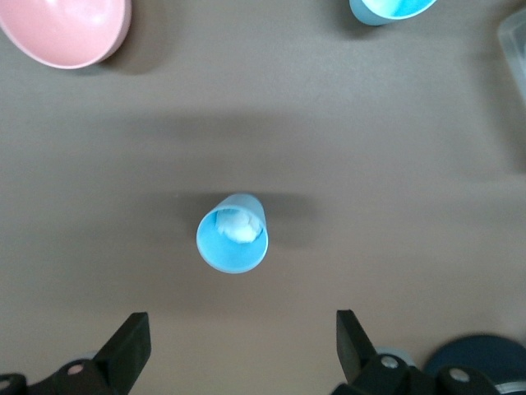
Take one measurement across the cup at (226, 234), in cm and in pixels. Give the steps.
Real span ≈ 8.4 cm
Edge pixels: (197, 240), (266, 228)
Span in the image = √((266 - 197)² + (240 - 228)²) = 70 px
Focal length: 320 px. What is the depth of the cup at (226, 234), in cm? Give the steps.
Distance from the camera = focal length × real span / span in the image = 320 × 8.4 / 70 = 38.4 cm
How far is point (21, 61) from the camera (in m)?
0.371
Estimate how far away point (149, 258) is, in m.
0.444
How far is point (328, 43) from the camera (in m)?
0.342
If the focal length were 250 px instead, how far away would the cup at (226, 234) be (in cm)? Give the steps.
Distance from the camera = focal length × real span / span in the image = 250 × 8.4 / 70 = 30.0 cm
